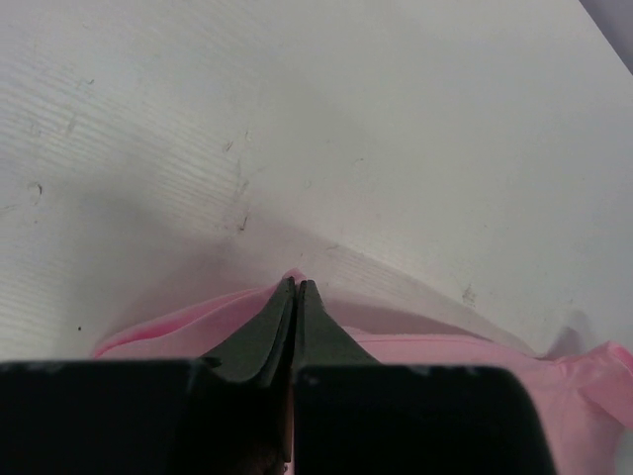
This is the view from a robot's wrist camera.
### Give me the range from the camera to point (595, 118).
343 millimeters

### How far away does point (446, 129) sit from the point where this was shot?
271 millimeters

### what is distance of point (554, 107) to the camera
316 millimeters

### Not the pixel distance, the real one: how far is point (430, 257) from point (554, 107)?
170 millimeters

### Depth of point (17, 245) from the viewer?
174 millimeters

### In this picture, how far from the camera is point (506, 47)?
284 millimeters

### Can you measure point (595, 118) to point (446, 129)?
178 millimeters

